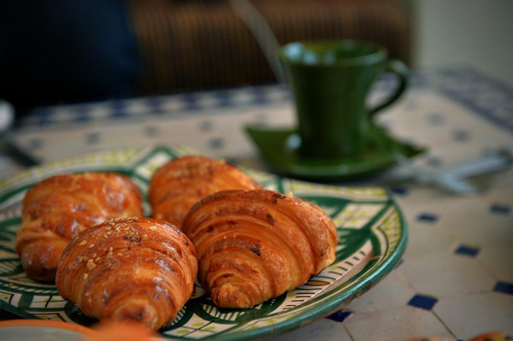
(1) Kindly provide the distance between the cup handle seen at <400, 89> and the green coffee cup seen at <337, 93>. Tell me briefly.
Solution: They're about 7.0 cm apart.
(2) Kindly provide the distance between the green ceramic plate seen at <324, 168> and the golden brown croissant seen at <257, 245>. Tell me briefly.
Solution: They're about 20.1 cm apart.
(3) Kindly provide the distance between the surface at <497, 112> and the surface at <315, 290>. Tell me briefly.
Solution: They're about 40.8 cm apart.
